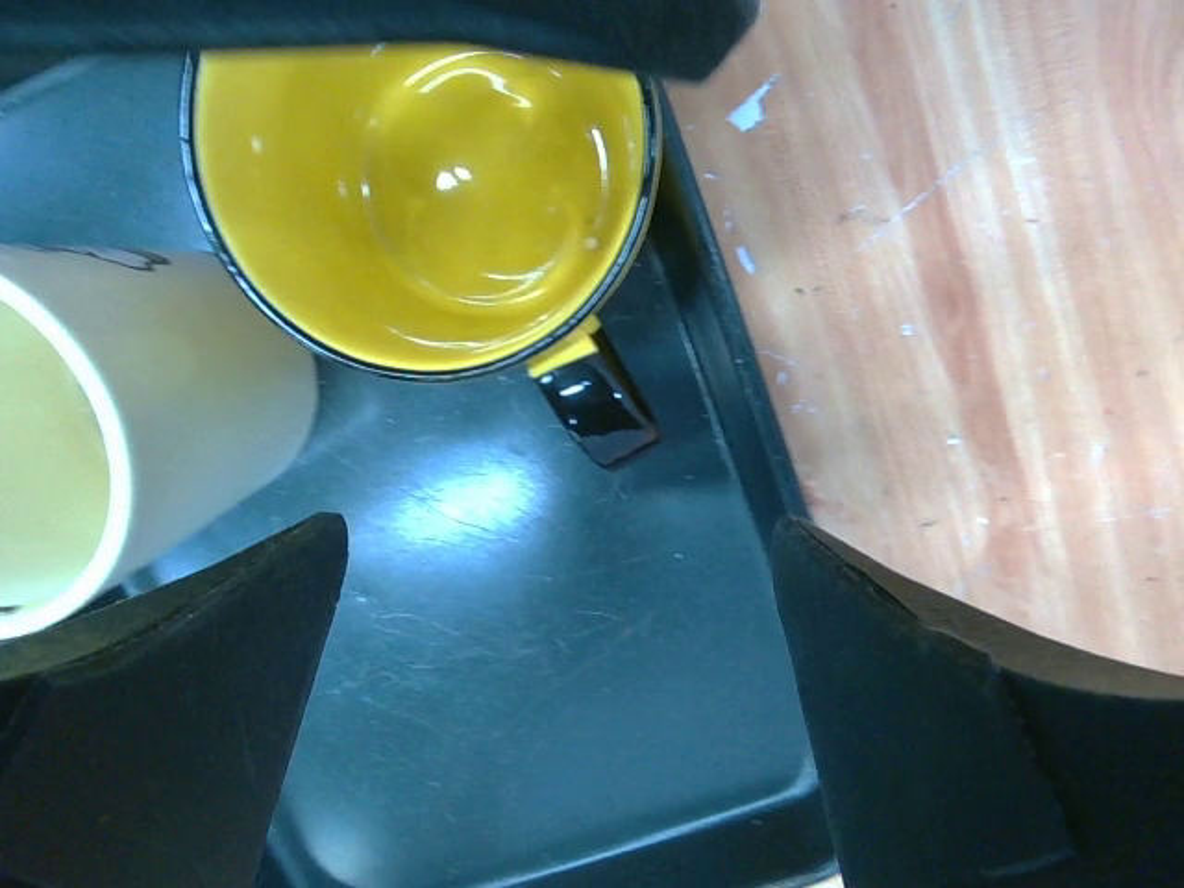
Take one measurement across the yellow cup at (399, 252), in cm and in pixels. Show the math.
Real size ≈ 8.0 cm
Endpoints: (219, 250), (635, 255)
Size in the image = √((635 − 219)² + (255 − 250)²) = 416 px
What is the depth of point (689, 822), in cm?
26.5
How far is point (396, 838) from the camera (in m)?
0.27
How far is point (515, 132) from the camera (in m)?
0.20
